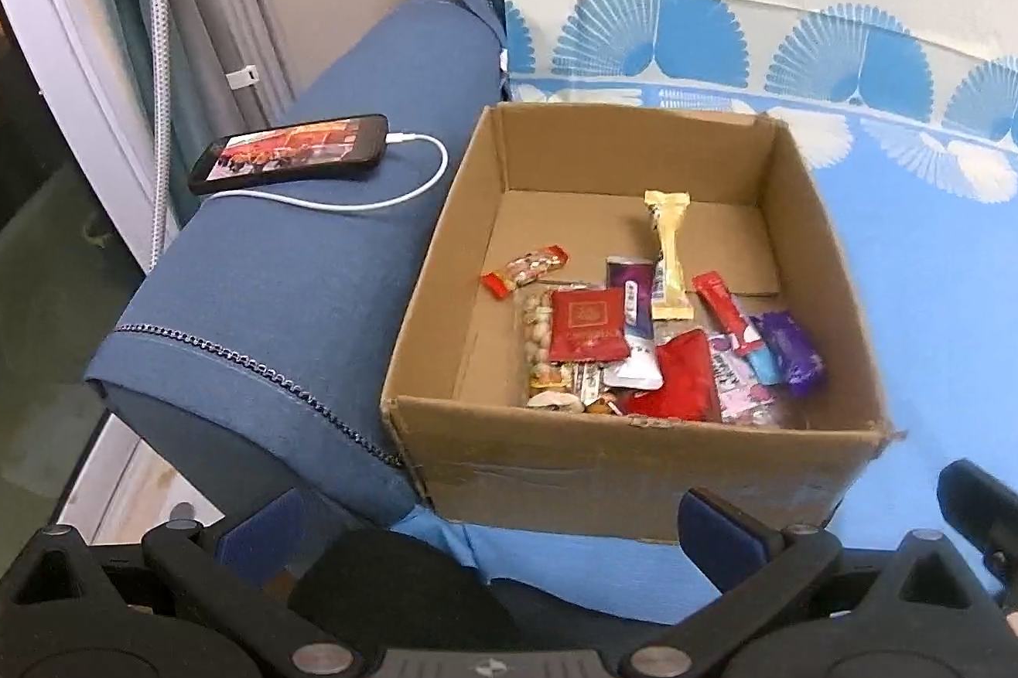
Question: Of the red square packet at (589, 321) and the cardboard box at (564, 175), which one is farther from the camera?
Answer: The cardboard box is deeper.

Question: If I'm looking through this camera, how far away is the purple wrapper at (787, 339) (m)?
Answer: Roughly 0.374 meters from the viewpoint.

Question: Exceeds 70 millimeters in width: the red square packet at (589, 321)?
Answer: no

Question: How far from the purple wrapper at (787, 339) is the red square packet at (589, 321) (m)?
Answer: Close to 0.145 meters.

